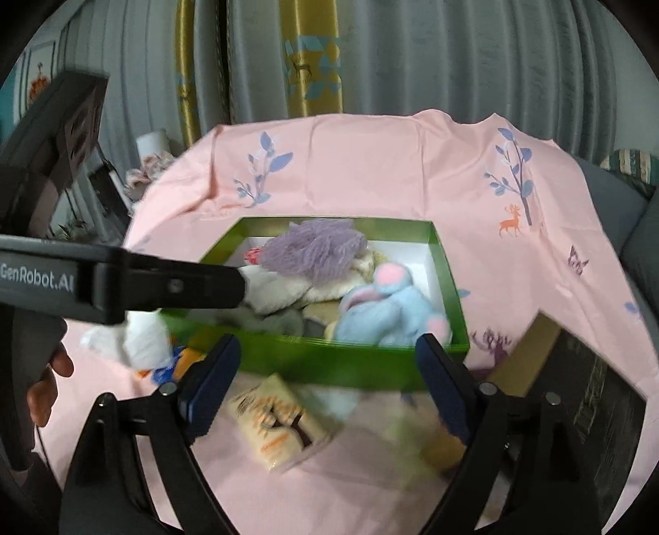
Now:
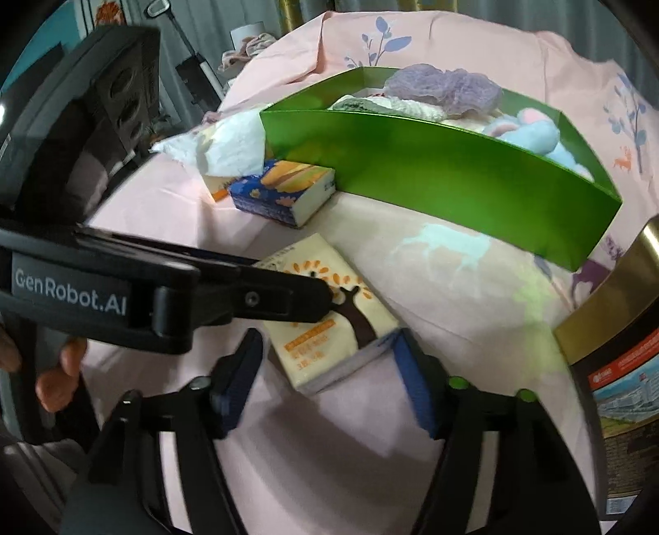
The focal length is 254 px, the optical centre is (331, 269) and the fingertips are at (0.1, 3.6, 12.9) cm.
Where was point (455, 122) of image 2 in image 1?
[318, 291]
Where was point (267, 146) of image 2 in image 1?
[170, 334]
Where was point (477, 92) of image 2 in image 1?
[337, 255]
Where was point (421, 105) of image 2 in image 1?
[287, 282]
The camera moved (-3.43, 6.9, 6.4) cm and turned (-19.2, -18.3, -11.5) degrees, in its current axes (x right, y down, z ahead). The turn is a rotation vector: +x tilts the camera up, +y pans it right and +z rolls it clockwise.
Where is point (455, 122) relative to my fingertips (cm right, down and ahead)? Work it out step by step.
Match in image 1: (318, 291)
Lens distortion: too large to triangulate
Depth ≈ 16.7 cm
Right of the camera ≈ 10.4 cm
Down from the camera ≈ -12.3 cm
From the fingertips = (right, down, depth) - fingertips = (10.4, -12.3, 16.7) - (0.1, 3.6, 12.9) = (10.3, -15.9, 3.8) cm
Would closing now pinch that exact spot? no
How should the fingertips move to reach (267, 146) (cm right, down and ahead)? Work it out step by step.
Match in image 1: (170, 334)
Lens distortion: too large to triangulate
Depth ≈ 20.3 cm
Right of the camera ≈ -5.7 cm
Down from the camera ≈ -11.0 cm
From the fingertips = (right, down, depth) - fingertips = (-5.7, -11.0, 20.3) - (0.1, 3.6, 12.9) = (-5.8, -14.6, 7.4) cm
Would closing now pinch that exact spot? no
